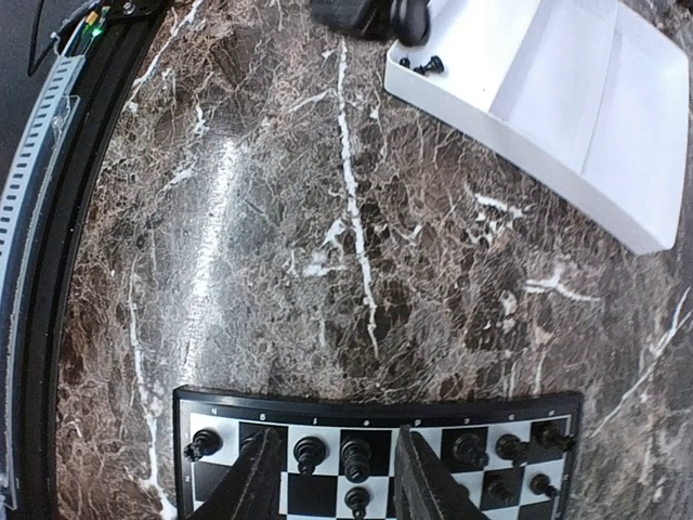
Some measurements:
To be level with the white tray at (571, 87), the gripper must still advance twenty-five centimetres.
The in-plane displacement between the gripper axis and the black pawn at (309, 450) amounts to two centimetres to the left and ten centimetres down.
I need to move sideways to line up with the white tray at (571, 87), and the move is twenty-one centimetres to the right.
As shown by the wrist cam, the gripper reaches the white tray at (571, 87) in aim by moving up.
